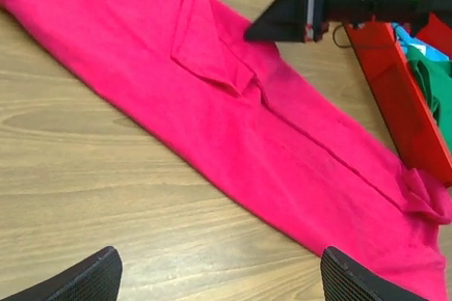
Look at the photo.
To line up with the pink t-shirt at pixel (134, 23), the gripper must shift left.
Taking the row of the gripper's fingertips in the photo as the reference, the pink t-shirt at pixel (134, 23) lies above it.
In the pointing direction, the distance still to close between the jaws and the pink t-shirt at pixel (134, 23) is 35.4 cm.
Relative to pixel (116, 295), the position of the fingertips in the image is higher.
